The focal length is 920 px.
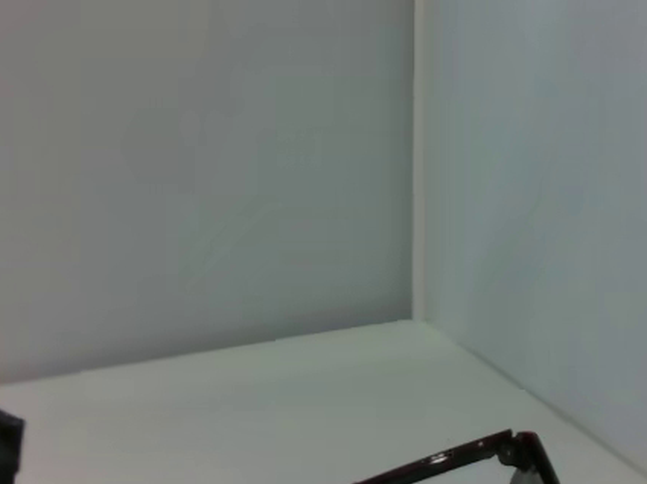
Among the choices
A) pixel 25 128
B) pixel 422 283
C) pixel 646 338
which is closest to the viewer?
pixel 646 338

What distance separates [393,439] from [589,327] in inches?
6.49

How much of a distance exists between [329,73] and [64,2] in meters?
0.22

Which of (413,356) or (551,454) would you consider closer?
(551,454)

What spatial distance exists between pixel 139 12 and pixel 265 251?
231 mm

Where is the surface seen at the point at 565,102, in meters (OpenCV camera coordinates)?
(0.169, -0.097, 0.637)

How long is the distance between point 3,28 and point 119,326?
0.26m

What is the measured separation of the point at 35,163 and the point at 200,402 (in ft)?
0.74

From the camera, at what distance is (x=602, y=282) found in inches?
24.67

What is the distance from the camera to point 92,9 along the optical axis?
0.72 meters

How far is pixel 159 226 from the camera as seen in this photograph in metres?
0.79

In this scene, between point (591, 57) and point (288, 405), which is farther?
point (288, 405)

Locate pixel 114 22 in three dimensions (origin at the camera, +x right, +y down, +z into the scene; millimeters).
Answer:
(-158, -168, 726)

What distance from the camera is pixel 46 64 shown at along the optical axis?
717 mm

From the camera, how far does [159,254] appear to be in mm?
799

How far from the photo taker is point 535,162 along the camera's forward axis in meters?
0.68

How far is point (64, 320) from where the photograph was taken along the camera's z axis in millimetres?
786

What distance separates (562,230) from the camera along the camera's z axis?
664 millimetres

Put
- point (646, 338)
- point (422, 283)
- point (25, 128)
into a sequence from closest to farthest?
1. point (646, 338)
2. point (25, 128)
3. point (422, 283)

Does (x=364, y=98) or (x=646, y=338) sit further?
(x=364, y=98)

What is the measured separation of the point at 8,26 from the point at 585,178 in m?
0.43

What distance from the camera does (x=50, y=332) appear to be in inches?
30.90

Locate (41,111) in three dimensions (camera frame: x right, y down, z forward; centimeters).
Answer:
(-21.3, -9.9, 72.6)
